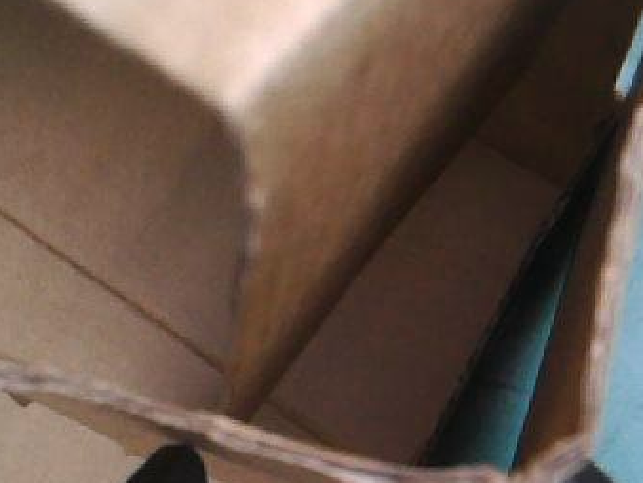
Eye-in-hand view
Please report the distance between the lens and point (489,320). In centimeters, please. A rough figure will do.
Approximately 26 centimetres.

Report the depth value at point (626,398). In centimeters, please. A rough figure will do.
Approximately 25 centimetres.

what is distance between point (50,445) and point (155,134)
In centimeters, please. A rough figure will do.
Approximately 10 centimetres.

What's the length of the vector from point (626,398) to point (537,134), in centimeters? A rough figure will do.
Approximately 8 centimetres.

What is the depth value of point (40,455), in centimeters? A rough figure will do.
Approximately 28 centimetres.

